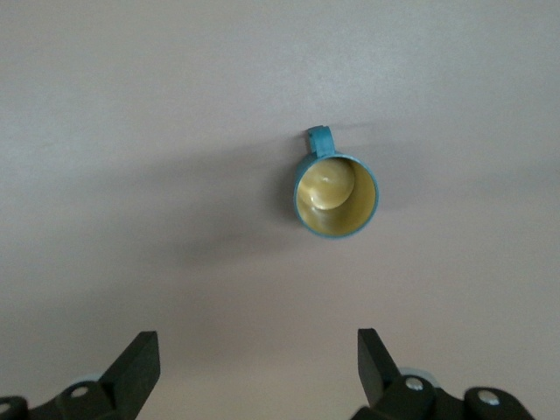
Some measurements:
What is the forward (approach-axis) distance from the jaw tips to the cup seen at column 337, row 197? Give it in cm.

Roughly 25.7 centimetres ahead of the tips.

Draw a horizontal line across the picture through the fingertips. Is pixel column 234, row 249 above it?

Yes.

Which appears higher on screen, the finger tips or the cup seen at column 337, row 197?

The cup seen at column 337, row 197 is higher in the photo.

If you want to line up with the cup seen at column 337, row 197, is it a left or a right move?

It's right for the cup seen at column 337, row 197.

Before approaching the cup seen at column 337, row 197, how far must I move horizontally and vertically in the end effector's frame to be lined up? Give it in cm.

Move 8.1 centimetres right and 4.7 centimetres up.

